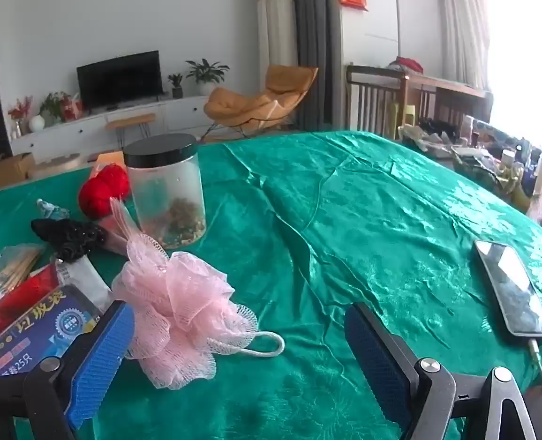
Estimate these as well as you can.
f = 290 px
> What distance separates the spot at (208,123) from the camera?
281 cm.
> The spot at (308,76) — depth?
210 cm.
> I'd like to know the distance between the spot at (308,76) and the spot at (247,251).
217 cm.
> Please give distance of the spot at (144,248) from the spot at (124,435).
13 cm.
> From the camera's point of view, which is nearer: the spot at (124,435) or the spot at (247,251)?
The spot at (124,435).
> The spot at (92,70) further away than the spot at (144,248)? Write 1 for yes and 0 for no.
1
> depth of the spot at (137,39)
229 cm.
